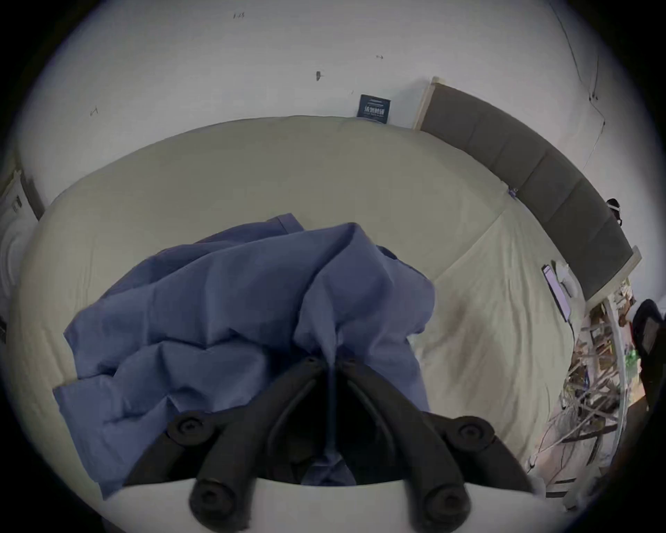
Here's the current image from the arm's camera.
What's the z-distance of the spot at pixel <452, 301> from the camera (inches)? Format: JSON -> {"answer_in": 8}
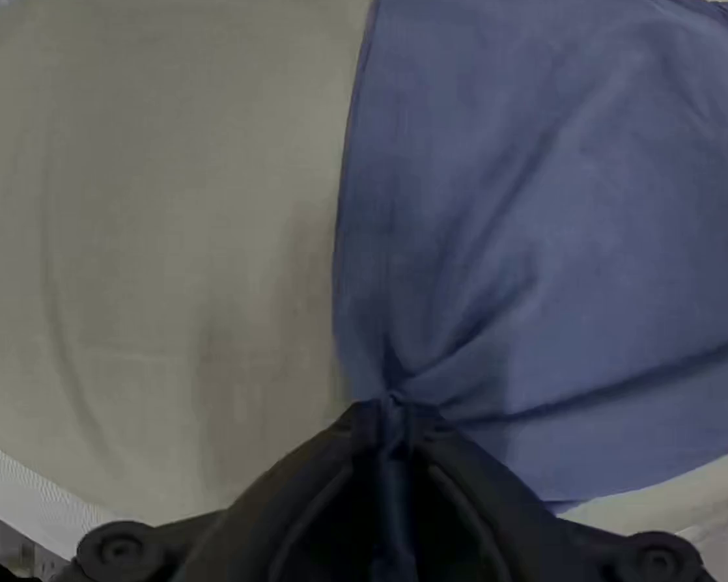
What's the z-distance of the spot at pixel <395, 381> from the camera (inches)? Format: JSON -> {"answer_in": 5}
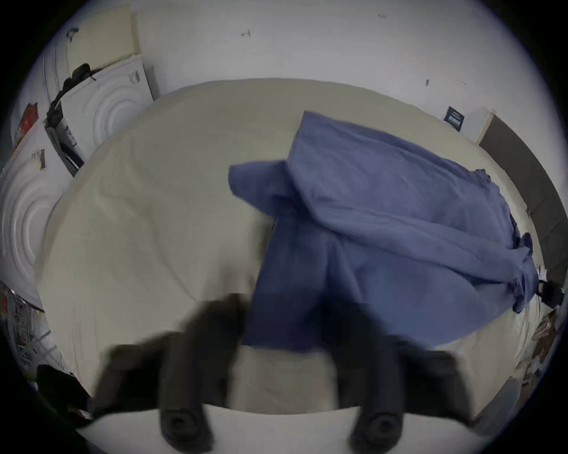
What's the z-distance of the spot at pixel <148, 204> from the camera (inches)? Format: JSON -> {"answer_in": 7}
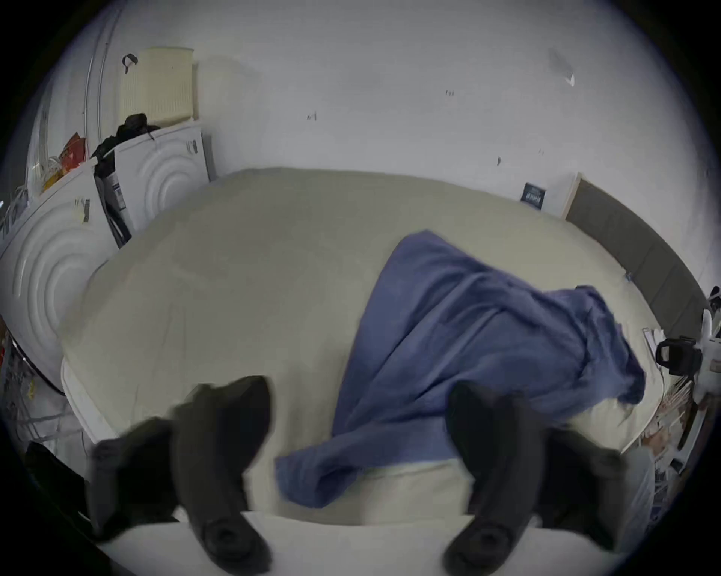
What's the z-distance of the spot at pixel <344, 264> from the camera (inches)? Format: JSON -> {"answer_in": 13}
